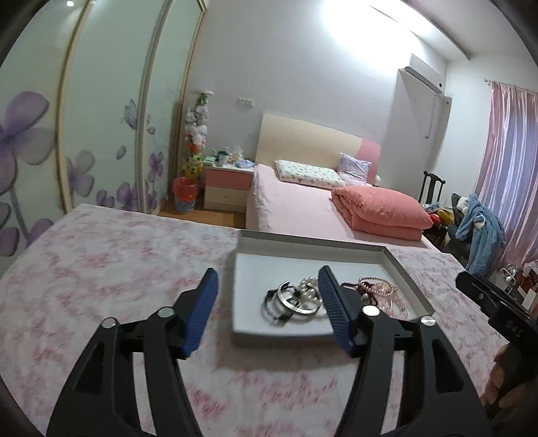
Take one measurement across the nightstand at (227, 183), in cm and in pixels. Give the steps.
Actual size ~ 46.2 cm
Edges: (225, 210), (230, 164)
Size in pixels = sqrt((230 - 225)**2 + (210 - 164)**2) = 46 px
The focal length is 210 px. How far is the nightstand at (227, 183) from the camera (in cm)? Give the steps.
Depth = focal length * actual size / size in pixels = 210 * 46.2 / 46 = 210.9 cm
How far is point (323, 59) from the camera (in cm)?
172.7
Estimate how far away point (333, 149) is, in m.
2.136
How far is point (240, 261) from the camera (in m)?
0.337
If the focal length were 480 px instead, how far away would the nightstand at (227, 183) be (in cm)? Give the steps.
Depth = focal length * actual size / size in pixels = 480 * 46.2 / 46 = 482.1 cm
